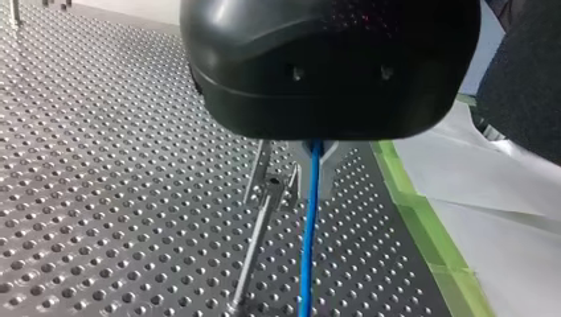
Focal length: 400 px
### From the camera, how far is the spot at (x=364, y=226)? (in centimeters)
The depth is 43.3 centimeters.

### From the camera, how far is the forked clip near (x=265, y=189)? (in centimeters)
The depth is 24.3 centimeters.

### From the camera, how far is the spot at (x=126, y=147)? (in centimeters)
The depth is 43.8 centimeters.

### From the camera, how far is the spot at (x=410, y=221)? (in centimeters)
The depth is 46.3 centimeters.

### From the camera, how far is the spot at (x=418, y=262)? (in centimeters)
The depth is 40.8 centimeters.

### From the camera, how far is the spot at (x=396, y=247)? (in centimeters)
The depth is 41.7 centimeters.

